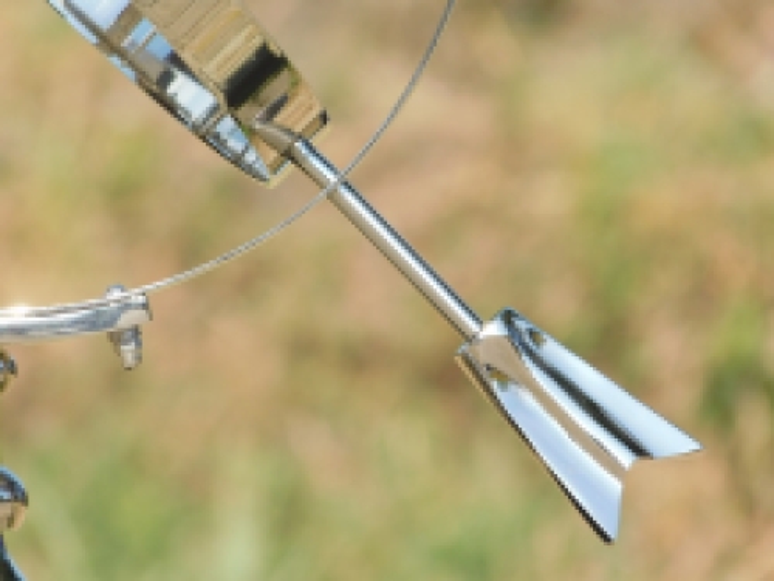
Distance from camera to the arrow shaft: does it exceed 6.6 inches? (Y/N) Y
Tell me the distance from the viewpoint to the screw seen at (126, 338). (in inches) 15.1
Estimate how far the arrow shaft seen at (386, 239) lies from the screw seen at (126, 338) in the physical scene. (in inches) 2.5
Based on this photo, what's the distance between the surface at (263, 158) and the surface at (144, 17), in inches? 1.8
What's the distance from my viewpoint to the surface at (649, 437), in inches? 14.8
